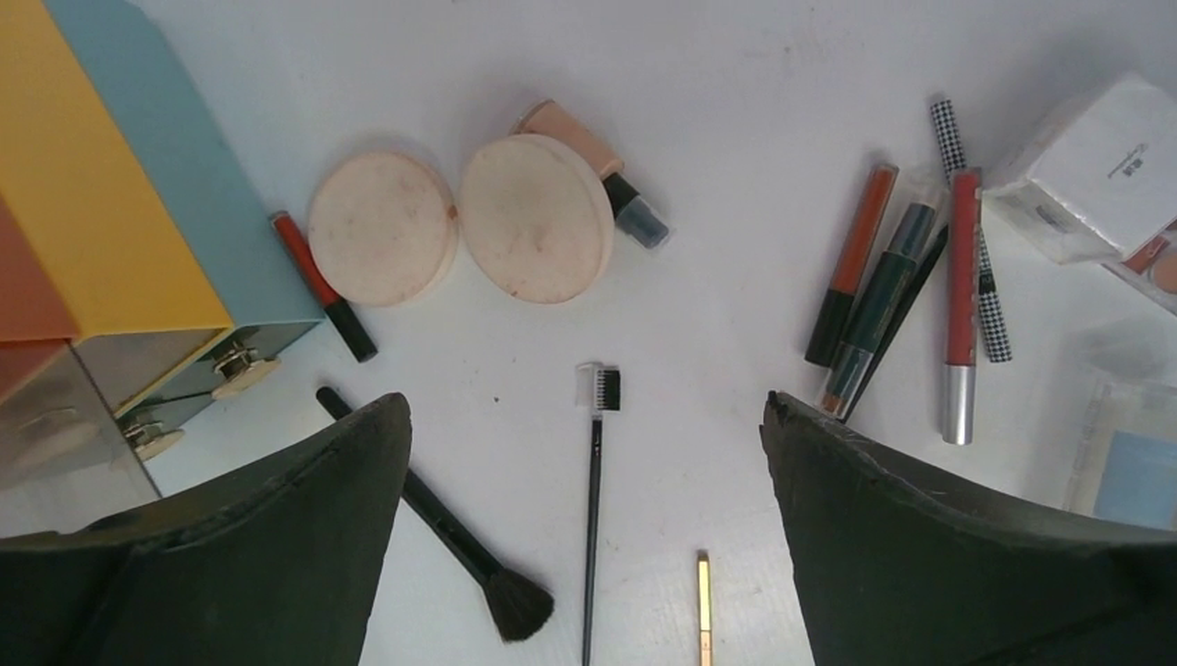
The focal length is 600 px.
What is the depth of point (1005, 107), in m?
0.28
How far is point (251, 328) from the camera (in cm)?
30.4
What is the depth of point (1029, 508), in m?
0.08
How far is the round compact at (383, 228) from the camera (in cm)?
34.3
